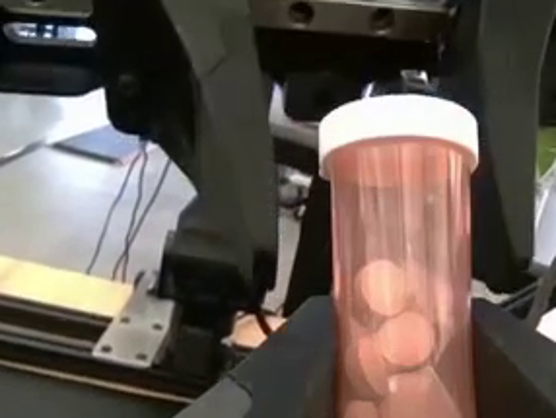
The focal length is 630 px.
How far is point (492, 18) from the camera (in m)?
0.134
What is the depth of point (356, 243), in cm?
9.7
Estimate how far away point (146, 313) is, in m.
0.611
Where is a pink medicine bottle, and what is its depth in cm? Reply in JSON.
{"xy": [397, 140], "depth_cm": 9.7}
